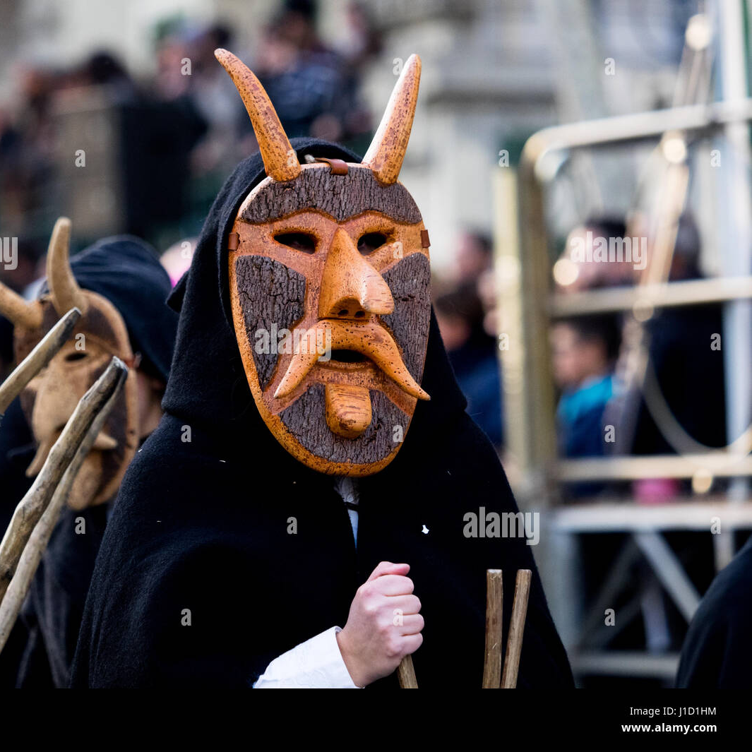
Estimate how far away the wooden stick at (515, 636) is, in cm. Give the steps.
Endpoints: (525, 569), (508, 688)
Real size ≈ 21.5 cm
Apparent size = √((525 - 508)² + (688 - 569)²) = 120 px
Focal length ≈ 1430 px
Depth = focal length × real size / apparent size = 1430 × 21.5 / 120 = 256.2 cm
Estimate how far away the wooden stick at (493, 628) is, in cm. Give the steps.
Endpoints: (496, 569), (491, 688)
Real size ≈ 21.1 cm
Apparent size = √((496 - 491)² + (688 - 569)²) = 119 px
Depth = focal length × real size / apparent size = 1430 × 21.1 / 119 = 253.6 cm
